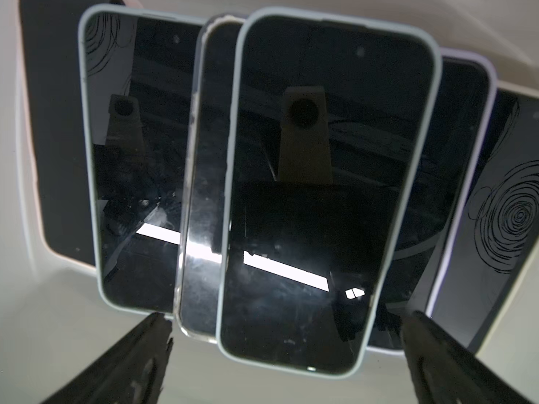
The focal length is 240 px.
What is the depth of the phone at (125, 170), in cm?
11.9
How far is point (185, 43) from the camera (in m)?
0.108
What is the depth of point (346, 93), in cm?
9.9
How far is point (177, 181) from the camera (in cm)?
12.3
